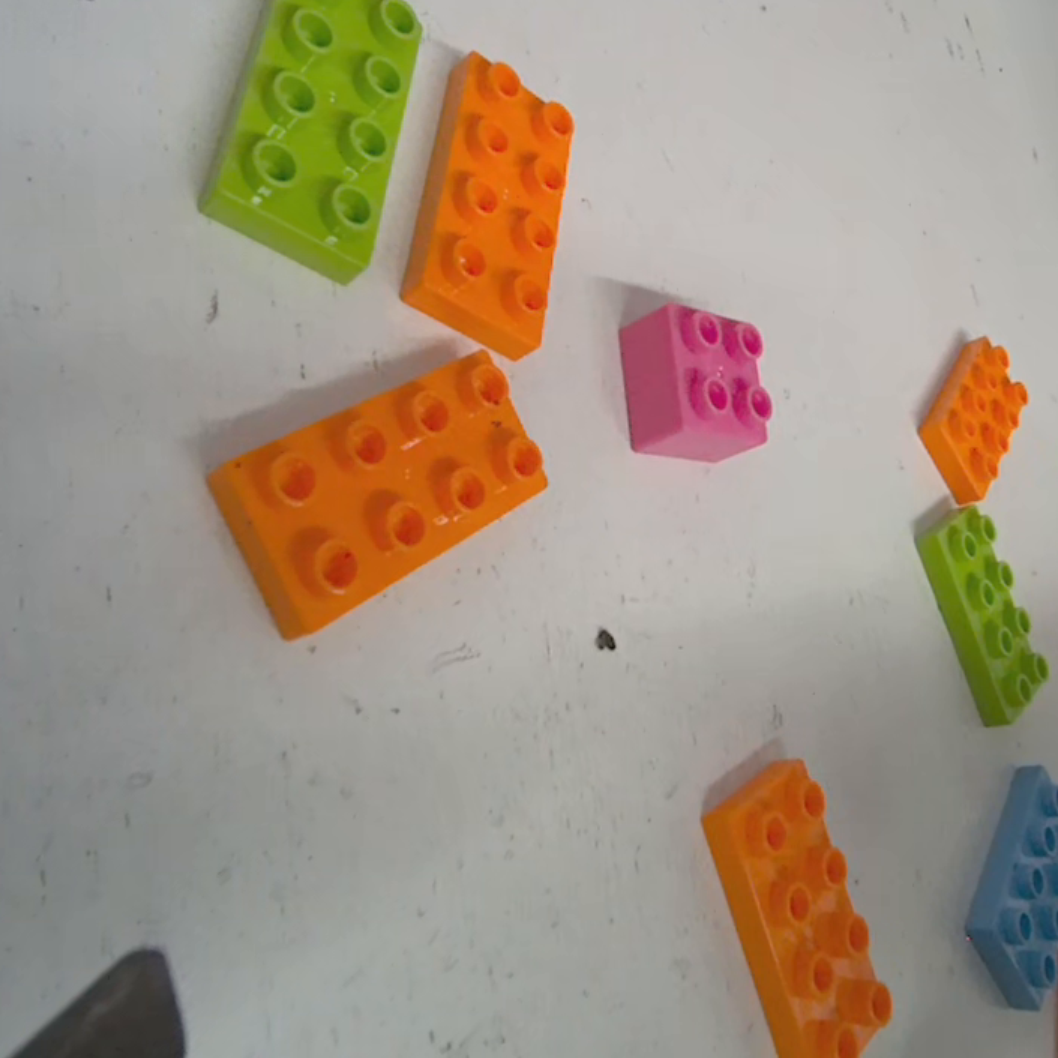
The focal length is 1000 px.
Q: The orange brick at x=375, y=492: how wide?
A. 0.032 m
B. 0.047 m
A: A
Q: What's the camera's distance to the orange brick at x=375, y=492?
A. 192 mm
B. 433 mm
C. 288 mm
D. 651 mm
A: A
